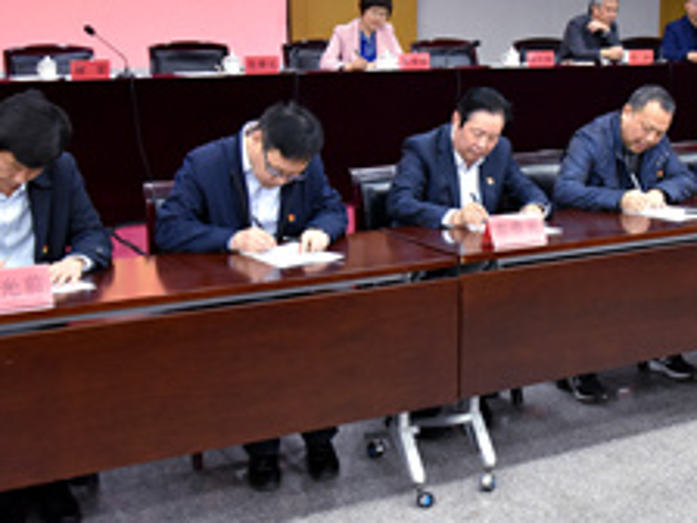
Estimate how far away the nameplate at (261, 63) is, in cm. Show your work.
Opposite edges: (243, 65), (280, 64)
True span ≈ 21.4 cm
Apparent span = sqrt((280 - 243)^2 + (65 - 64)^2) = 37 px
Focal length ≈ 1070 px
Depth = focal length * true span / apparent span = 1070 * 21.4 / 37 = 618.9 cm
